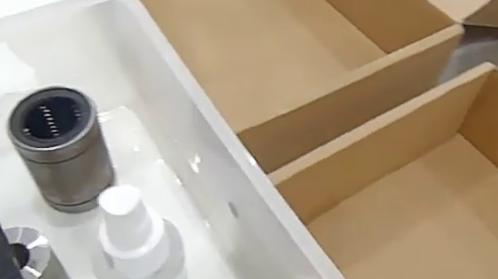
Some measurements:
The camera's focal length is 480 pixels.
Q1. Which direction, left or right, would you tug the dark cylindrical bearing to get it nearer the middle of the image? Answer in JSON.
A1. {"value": "right"}

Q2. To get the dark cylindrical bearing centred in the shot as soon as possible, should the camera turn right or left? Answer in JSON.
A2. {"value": "left"}

